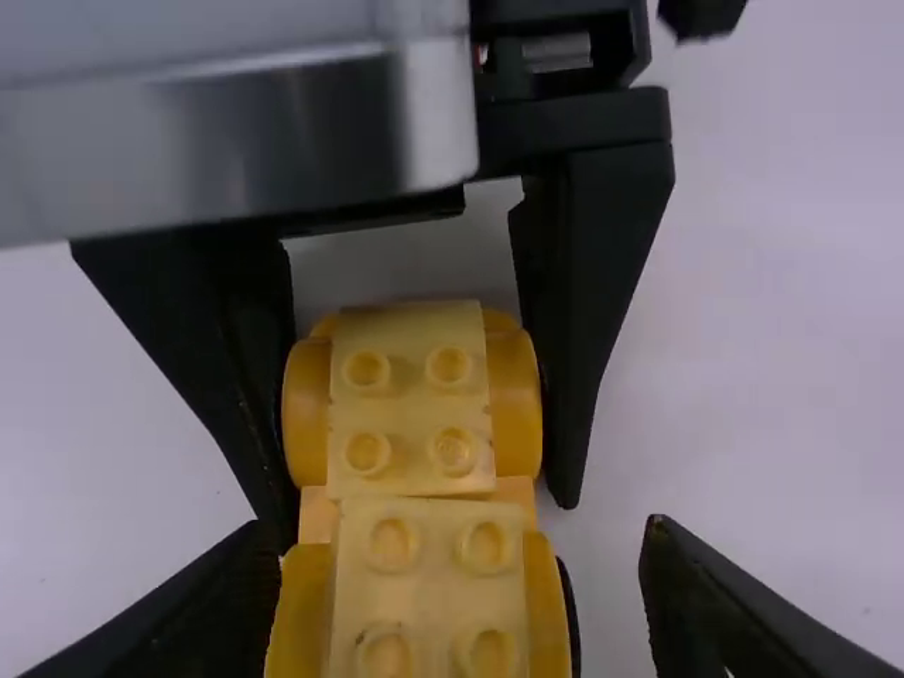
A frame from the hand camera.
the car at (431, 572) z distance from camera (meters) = 0.09
